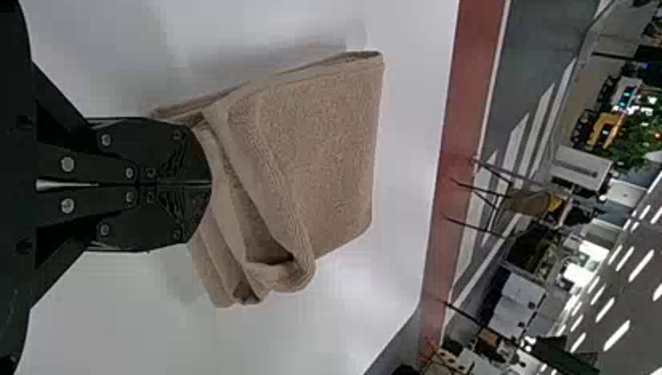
The camera's distance to the spot at [300, 44] comes out to 28 cm.
Seen from the camera, the spot at [44, 20] lies at a depth of 16 cm.
Relative to the spot at [619, 294], the spot at [547, 250] is further back by 137 cm.
The range from the camera to the spot at [528, 74] is 383 cm.
For the spot at [603, 338] versus the spot at [212, 124], closer to the camera is the spot at [212, 124].
Measured in 3D, the distance from the spot at [619, 294] to the spot at [212, 124] is 848 cm.
Straight-line distance, the spot at [300, 44] to the spot at [547, 250]: 909 cm.
